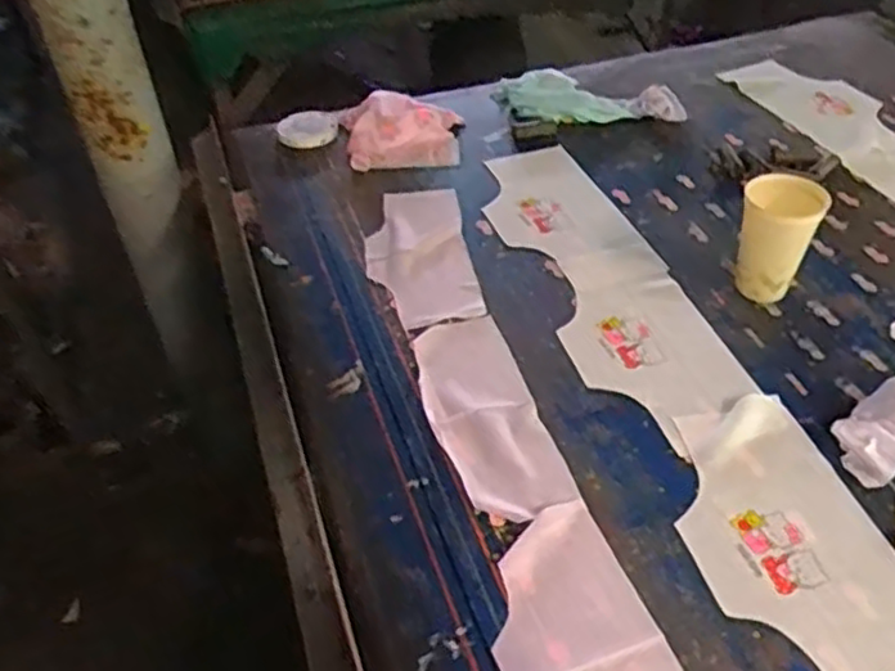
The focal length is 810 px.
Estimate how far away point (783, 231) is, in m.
0.889
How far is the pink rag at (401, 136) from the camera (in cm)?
121.6
